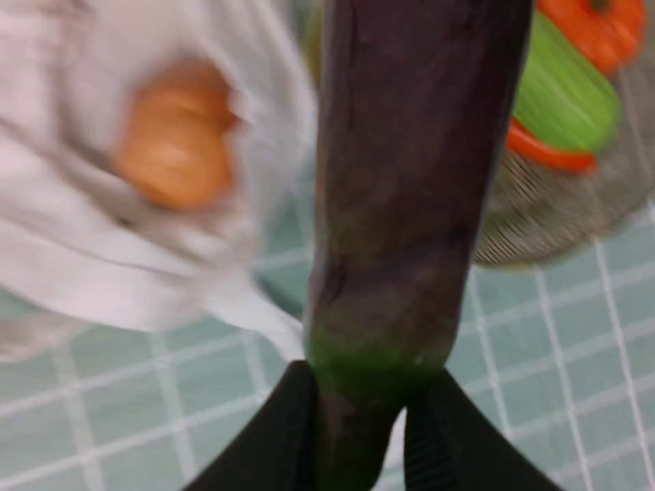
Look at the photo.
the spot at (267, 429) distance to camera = 3.5 inches
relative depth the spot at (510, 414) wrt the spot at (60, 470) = 2.3 inches
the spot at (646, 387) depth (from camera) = 16.0 inches
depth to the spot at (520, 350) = 15.2 inches
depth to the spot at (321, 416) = 3.8 inches
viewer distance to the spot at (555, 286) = 15.4 inches
